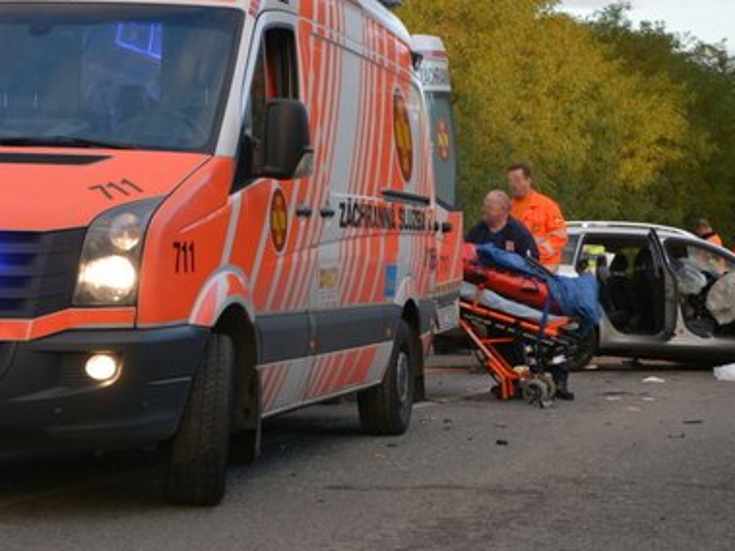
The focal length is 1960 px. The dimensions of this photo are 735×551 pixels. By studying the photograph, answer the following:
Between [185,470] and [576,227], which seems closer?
[185,470]

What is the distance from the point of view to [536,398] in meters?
16.5

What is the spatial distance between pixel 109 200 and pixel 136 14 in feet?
5.22

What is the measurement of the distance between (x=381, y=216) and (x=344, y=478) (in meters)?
2.46

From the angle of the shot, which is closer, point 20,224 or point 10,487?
point 20,224

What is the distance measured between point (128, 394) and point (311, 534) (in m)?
1.01

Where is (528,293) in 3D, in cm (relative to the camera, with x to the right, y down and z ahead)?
(140, 16, 1702)

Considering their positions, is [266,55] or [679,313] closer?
[266,55]

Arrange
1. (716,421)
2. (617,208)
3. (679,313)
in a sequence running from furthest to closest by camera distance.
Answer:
(617,208) → (679,313) → (716,421)

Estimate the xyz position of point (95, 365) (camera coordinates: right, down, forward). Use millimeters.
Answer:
(-1147, 382, 8499)

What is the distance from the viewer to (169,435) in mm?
8909

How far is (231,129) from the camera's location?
951cm

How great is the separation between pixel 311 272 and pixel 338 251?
26.7 inches

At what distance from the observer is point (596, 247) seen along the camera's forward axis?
22.6 metres

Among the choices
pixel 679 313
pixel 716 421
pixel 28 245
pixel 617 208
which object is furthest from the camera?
pixel 617 208

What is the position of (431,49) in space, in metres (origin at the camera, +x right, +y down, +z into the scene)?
(0.57, -2.01, 17.36)

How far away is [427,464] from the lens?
1162cm

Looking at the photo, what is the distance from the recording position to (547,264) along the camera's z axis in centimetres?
1790

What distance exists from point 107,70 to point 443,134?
7248mm

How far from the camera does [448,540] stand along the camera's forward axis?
862 cm

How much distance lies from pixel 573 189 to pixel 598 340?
3400cm

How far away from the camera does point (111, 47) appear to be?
32.1 feet

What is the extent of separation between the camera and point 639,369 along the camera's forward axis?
23.2 m
